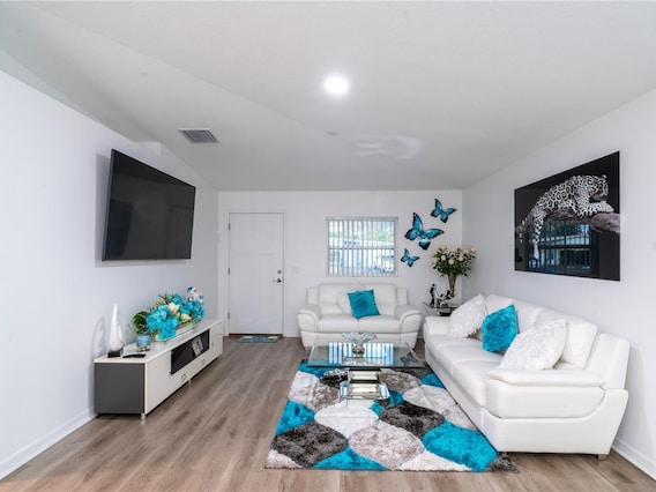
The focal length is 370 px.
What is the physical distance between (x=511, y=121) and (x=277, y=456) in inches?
121

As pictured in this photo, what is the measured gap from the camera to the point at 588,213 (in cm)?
276

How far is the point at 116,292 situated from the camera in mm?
3205

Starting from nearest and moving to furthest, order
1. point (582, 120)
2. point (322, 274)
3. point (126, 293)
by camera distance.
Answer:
point (582, 120) < point (126, 293) < point (322, 274)

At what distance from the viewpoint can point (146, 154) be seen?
3754mm

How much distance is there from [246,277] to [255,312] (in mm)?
573

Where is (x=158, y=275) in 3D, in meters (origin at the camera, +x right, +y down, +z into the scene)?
(-1.83, 0.32, 3.94)

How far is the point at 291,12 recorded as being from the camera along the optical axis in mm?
2015

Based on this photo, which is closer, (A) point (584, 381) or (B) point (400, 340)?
(A) point (584, 381)

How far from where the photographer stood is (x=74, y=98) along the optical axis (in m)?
3.33

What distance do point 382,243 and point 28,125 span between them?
4535mm

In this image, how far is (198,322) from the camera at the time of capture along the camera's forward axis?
157 inches

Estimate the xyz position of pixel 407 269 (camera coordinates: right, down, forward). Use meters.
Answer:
(1.23, 0.37, 5.74)

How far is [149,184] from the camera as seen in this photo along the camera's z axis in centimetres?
342

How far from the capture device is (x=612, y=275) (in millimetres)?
2533

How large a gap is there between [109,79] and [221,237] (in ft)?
10.1

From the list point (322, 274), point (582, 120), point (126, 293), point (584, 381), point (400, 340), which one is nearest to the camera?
point (584, 381)

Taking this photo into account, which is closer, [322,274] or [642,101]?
[642,101]

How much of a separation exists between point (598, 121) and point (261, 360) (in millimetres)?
4019

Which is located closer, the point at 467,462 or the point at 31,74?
the point at 467,462

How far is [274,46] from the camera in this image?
2351 mm

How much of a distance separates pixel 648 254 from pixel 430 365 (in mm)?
2379

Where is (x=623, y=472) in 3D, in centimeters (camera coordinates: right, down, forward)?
(177, 137, 223)
